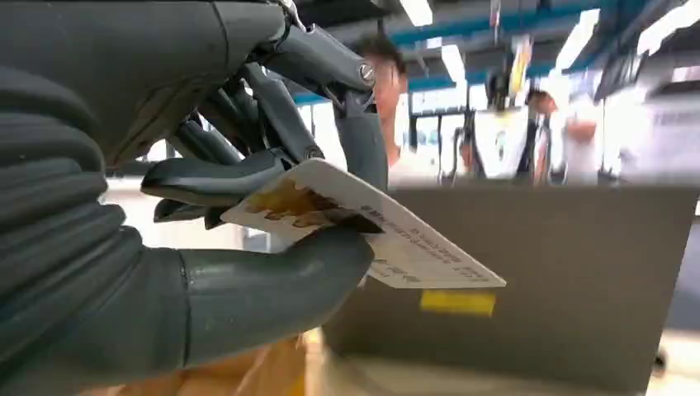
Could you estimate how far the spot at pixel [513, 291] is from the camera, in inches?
~13.1 inches
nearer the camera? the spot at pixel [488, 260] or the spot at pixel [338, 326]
the spot at pixel [488, 260]
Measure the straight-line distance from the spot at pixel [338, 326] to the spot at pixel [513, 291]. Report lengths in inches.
~7.8 inches
